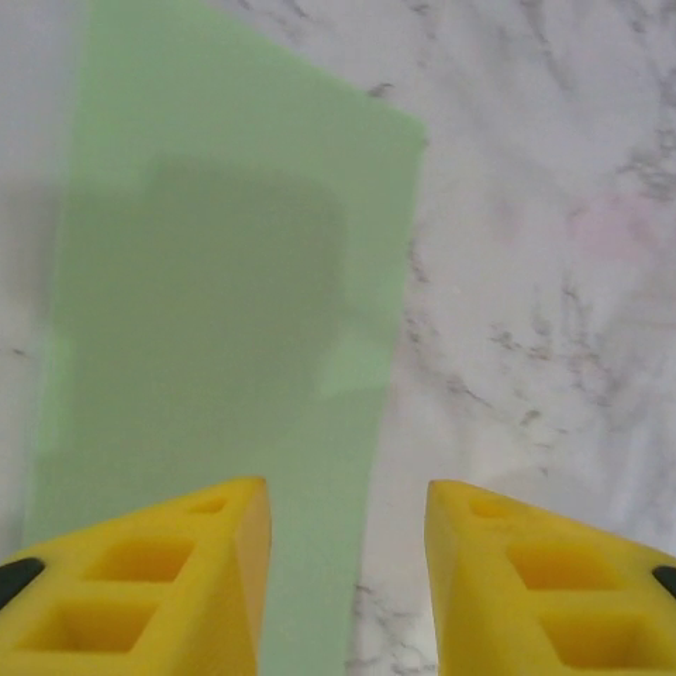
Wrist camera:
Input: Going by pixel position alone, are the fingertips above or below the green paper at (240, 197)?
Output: below
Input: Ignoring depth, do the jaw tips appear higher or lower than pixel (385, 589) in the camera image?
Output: higher
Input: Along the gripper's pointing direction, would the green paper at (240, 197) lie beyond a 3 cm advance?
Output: yes
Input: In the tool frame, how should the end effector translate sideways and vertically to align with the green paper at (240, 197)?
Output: left: 26 mm; up: 37 mm
